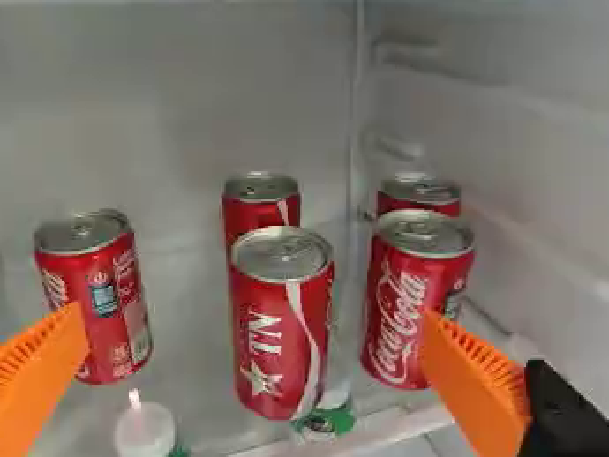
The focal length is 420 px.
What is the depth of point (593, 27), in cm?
21.6
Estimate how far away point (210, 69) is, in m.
0.385
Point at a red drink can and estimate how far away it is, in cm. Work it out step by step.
Position in the image: (403, 191)
Endpoints: (376, 195), (459, 195)
Apparent span = 459 − 376 = 83 px
Actual span ≈ 5.4 cm
Depth = focal length × actual span / apparent span = 420 × 5.4 / 83 = 27.3 cm
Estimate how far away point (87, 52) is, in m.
0.351
